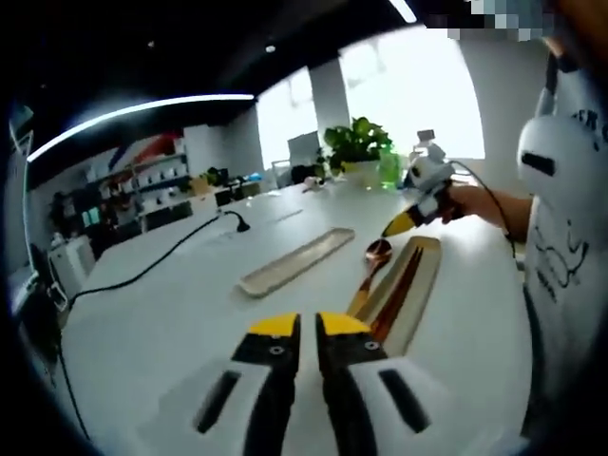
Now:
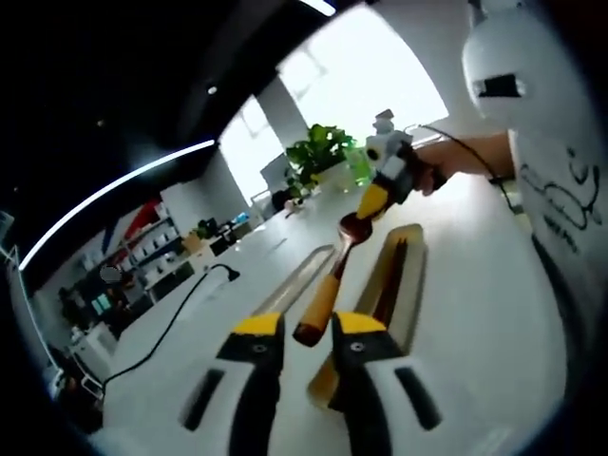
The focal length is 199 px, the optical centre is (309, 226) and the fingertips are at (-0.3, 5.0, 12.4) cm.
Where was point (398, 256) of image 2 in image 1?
[412, 264]
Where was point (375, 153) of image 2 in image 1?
[418, 171]
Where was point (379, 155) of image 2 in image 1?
[420, 174]
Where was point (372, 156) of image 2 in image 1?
[415, 173]
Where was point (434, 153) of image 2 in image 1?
[465, 195]
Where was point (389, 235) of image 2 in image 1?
[411, 240]
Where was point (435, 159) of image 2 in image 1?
[464, 200]
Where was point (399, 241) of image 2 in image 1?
[416, 249]
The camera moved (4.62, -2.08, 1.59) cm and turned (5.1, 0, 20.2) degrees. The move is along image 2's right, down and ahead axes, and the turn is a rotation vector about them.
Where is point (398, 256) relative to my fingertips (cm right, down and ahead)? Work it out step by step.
Same point in image 1: (412, 264)
Lens distortion: too large to triangulate
Depth ~ 22.7 cm
Right of the camera ~ 11.0 cm
Down from the camera ~ 3.8 cm
Offset = (right, down, depth) - fingertips = (11.0, 3.8, 22.7) - (-0.3, 5.0, 12.4) = (11.3, -1.2, 10.3) cm
If I closed now, would that point be between the fingertips? no
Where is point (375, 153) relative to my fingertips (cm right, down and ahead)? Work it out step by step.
Same point in image 1: (418, 171)
Lens distortion: too large to triangulate
Depth ~ 28.7 cm
Right of the camera ~ 10.4 cm
Down from the camera ~ -11.5 cm
Offset = (right, down, depth) - fingertips = (10.4, -11.5, 28.7) - (-0.3, 5.0, 12.4) = (10.7, -16.5, 16.3) cm
If I closed now, would that point be between the fingertips? no
